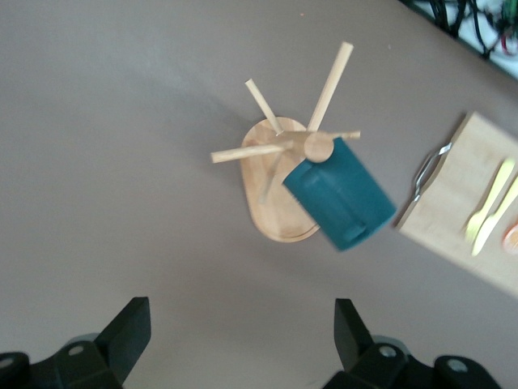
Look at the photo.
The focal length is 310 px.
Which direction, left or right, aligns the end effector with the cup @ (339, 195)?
Right
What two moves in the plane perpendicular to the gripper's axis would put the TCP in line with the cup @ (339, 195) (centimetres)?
8 centimetres to the right, 5 centimetres up
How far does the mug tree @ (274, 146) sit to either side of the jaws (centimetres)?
2 centimetres to the right
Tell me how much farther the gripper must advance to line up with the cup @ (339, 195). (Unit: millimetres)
127 millimetres
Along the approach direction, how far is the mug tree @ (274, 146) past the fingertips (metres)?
0.13 metres
